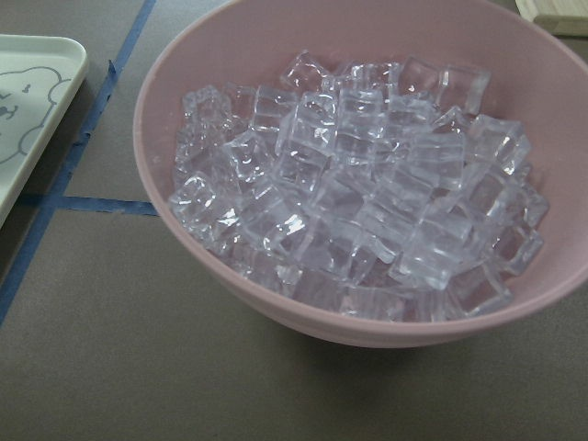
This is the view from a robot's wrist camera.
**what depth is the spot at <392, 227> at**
The distance between the lens and the spot at <392, 227> is 18.4 cm.

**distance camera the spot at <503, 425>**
The depth of the spot at <503, 425> is 19.7 cm.

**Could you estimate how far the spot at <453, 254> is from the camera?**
In this image, the depth of the spot at <453, 254> is roughly 17.6 cm.

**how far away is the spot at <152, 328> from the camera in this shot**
The spot at <152, 328> is at a depth of 22.2 cm.

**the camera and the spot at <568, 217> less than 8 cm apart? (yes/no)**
No.

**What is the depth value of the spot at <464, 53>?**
Relative to the camera, the spot at <464, 53> sits at a depth of 23.9 cm.

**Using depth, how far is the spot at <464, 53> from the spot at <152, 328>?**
distance from the spot at <464, 53> to the spot at <152, 328> is roughly 22.6 cm

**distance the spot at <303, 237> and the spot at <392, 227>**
distance from the spot at <303, 237> to the spot at <392, 227> is roughly 3.9 cm

